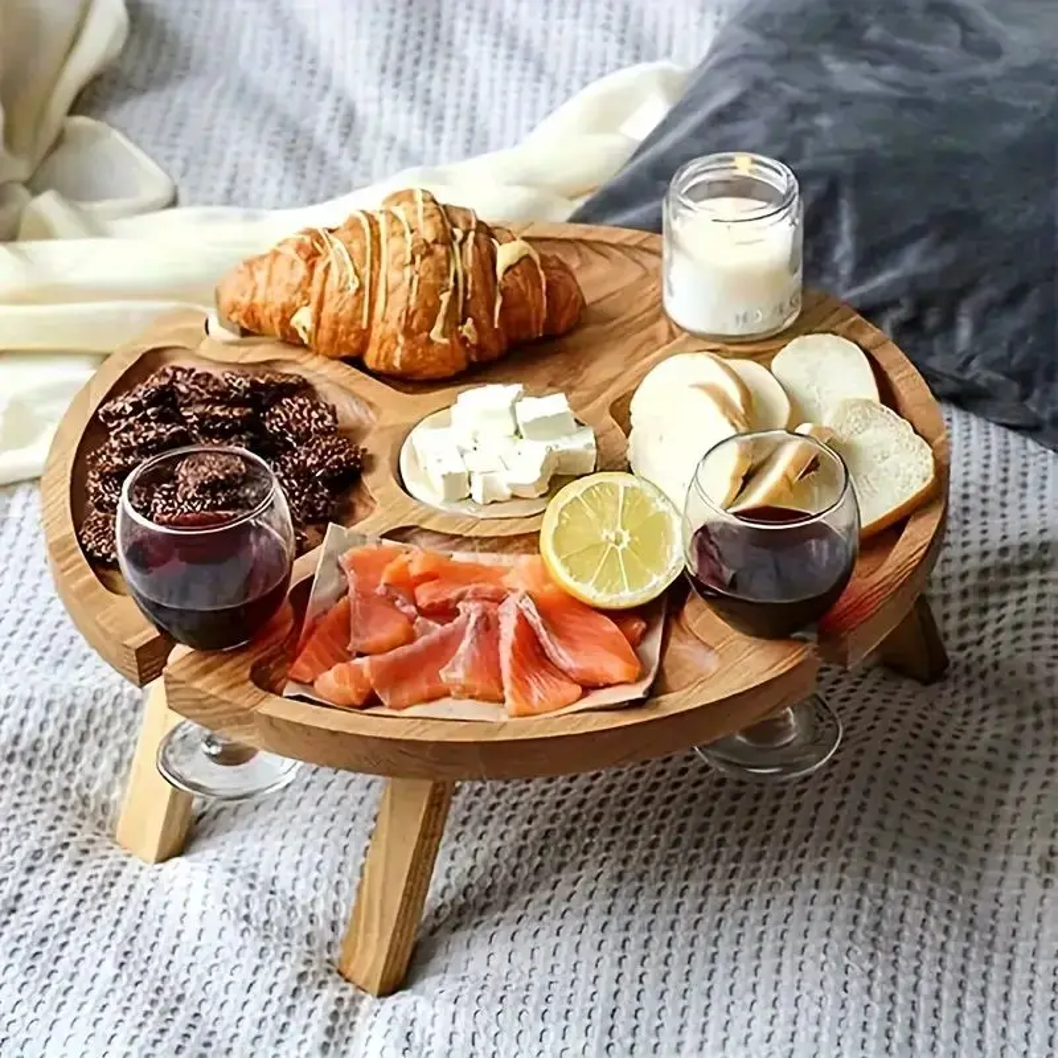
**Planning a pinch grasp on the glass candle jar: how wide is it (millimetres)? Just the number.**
64

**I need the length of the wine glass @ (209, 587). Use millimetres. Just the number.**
141

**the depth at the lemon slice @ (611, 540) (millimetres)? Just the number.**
1087

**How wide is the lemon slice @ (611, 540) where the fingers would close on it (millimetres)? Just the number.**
60

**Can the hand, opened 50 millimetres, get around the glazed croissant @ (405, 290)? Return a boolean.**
False

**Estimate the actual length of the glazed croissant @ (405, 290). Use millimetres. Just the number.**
167

